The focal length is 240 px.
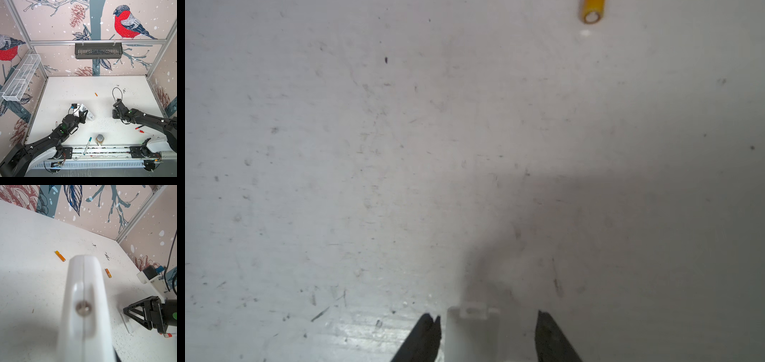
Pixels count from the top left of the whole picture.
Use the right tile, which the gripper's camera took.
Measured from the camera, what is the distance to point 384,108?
5.14 inches

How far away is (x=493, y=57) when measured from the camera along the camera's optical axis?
126 mm

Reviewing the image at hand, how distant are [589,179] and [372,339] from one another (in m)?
0.132

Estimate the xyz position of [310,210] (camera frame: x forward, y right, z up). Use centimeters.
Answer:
(13.0, -8.6, -1.5)

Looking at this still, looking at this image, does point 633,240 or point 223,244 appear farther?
point 223,244

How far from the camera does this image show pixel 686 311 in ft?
0.344

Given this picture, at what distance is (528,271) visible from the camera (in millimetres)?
115

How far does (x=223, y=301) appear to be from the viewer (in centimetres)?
13.2

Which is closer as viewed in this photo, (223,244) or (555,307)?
(555,307)

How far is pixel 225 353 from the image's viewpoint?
0.130 meters

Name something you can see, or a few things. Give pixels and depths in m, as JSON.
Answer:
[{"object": "cover plate", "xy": [470, 347], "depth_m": 0.115}]

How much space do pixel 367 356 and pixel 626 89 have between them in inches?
7.07

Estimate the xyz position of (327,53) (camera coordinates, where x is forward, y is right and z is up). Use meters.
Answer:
(0.137, -0.081, 0.065)

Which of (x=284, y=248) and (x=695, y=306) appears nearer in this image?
(x=695, y=306)

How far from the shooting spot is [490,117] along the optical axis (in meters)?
0.124

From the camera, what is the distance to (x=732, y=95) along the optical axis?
0.364 feet

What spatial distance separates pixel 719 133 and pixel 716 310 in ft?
0.253

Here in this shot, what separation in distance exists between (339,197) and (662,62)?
0.175 meters
